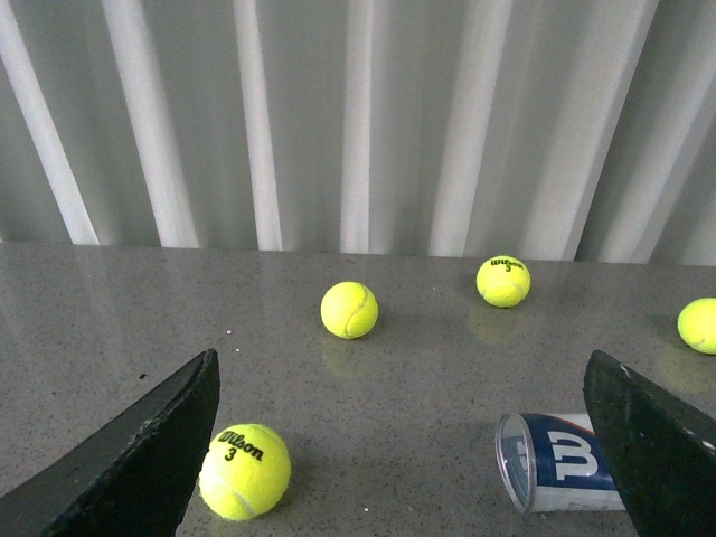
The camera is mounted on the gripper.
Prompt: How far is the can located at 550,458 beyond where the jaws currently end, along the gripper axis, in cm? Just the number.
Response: 12.5

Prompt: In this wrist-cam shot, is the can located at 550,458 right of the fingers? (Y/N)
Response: Y

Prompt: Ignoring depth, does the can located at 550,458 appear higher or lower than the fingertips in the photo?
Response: lower

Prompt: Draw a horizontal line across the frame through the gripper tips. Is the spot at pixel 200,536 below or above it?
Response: below

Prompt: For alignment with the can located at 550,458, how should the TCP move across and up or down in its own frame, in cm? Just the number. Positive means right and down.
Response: (12.6, 19.4)

